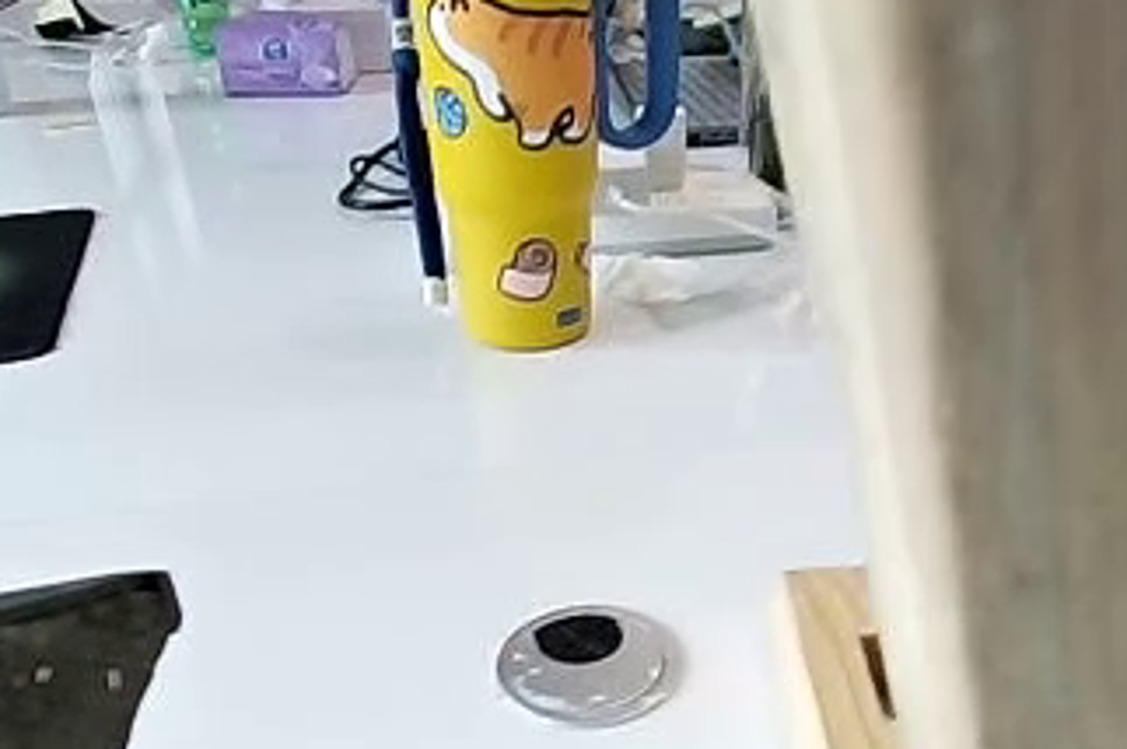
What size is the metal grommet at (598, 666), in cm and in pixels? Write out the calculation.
Physical span ≈ 5.2 cm
Edges: (498, 666), (673, 666)
Apparent span = 673 - 498 = 175 px
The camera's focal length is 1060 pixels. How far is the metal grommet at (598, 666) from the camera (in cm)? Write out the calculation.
Distance = focal length * physical span / apparent span = 1060 * 5.2 / 175 = 31.5 cm
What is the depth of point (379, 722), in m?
0.299
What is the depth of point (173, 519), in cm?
38.8
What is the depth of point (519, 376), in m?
0.495
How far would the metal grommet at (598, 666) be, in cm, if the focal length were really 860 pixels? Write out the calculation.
Distance = focal length * physical span / apparent span = 860 * 5.2 / 175 = 25.6 cm
